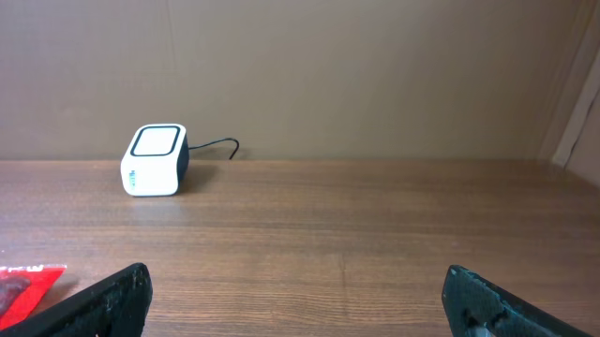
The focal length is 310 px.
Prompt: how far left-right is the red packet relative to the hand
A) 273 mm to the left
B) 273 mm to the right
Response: A

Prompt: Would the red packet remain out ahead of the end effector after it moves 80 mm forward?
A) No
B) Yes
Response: B

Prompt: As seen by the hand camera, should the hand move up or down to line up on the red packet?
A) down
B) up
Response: A

